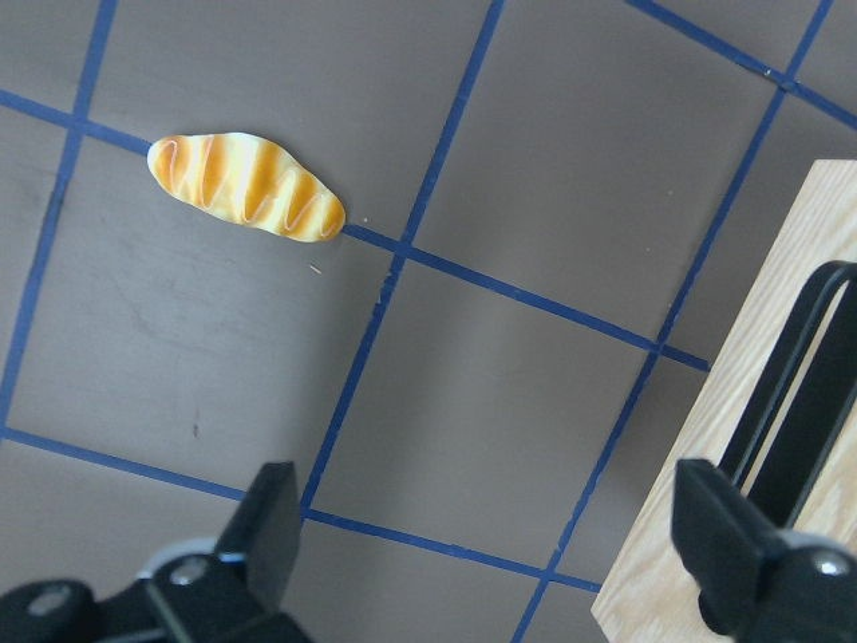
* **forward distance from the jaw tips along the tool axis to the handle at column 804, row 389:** 5.6 inches
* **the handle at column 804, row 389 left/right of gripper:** Right
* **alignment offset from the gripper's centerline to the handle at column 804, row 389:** Right by 6.3 inches, down by 0.9 inches
